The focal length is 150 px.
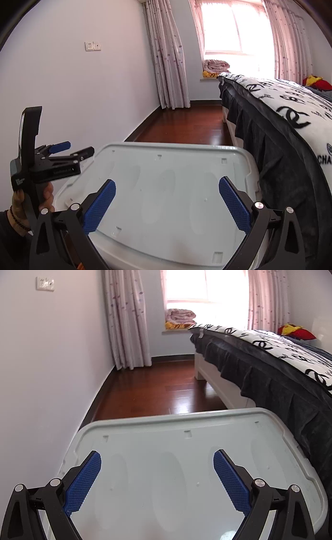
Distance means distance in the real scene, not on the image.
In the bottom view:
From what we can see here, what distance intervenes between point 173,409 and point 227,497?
89.3cm

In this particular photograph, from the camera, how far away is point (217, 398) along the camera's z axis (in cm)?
118.5

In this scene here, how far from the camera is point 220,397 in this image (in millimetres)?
942

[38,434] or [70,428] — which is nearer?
[38,434]

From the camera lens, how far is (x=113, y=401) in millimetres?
1253

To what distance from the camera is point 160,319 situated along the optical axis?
5.574ft

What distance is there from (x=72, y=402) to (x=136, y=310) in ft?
4.363

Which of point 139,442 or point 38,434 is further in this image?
point 38,434

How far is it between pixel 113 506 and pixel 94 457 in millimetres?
202

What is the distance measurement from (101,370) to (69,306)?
0.766 meters

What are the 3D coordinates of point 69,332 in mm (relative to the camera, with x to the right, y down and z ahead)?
(-603, -479, 710)

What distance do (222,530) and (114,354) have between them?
6.268 feet

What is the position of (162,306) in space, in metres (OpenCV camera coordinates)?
(-0.029, -1.272, 1.605)

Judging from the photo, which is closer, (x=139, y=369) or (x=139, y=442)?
(x=139, y=442)

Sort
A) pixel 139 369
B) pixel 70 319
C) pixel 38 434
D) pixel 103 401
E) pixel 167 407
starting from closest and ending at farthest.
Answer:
1. pixel 38 434
2. pixel 70 319
3. pixel 167 407
4. pixel 103 401
5. pixel 139 369

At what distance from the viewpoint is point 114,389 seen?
1436 millimetres

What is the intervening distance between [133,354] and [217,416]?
161.7 cm

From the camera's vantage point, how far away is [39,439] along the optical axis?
0.439 m

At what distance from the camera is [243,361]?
1.889 ft

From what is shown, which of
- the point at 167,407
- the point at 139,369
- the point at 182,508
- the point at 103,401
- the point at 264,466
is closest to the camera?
the point at 182,508

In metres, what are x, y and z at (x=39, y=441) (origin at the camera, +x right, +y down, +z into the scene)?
(-0.532, 0.146, 0.438)

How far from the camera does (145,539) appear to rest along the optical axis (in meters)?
0.164

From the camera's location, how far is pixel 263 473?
9.75 inches
